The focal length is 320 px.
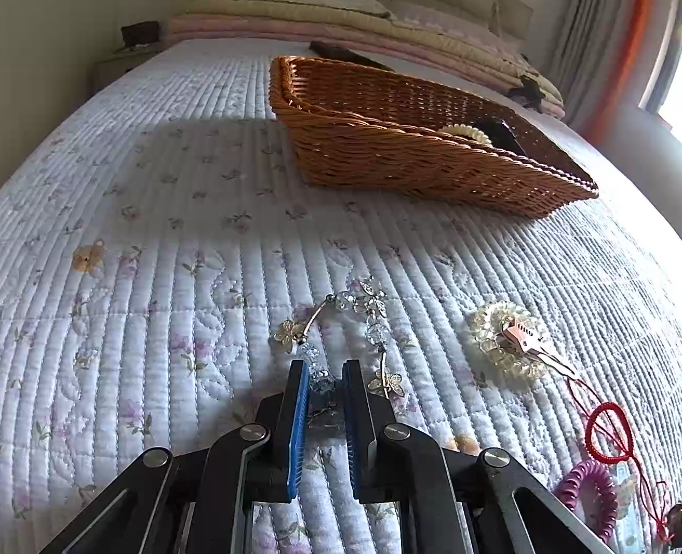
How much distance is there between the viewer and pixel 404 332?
0.483 ft

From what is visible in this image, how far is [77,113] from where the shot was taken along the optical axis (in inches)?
10.47

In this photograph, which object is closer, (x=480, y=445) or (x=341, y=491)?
(x=341, y=491)

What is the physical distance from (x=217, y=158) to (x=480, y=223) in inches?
8.10

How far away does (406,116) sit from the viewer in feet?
1.02

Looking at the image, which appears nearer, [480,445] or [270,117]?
[480,445]

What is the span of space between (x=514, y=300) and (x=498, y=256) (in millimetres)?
38

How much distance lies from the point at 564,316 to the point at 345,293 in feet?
0.52

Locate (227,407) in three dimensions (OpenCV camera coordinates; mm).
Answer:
(-42, 48, 107)

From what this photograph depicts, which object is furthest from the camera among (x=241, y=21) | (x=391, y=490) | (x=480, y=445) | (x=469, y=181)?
(x=241, y=21)

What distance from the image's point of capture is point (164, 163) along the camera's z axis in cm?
20.3

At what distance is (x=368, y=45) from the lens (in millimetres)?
897

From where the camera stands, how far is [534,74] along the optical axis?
1.05m

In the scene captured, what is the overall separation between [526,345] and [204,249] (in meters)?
0.17

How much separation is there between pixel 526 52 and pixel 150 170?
246.2cm

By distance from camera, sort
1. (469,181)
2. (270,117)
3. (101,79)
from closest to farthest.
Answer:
(469,181) < (270,117) < (101,79)

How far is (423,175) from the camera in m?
0.20

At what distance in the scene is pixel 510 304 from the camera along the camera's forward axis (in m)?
0.17

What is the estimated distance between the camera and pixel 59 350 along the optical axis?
0.324ft

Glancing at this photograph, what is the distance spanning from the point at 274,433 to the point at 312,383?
0.04m

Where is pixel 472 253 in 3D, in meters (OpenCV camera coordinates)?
(0.088, -0.016, 0.202)

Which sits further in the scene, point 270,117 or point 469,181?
point 270,117

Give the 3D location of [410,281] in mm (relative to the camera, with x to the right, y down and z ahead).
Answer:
(38, 2, 172)
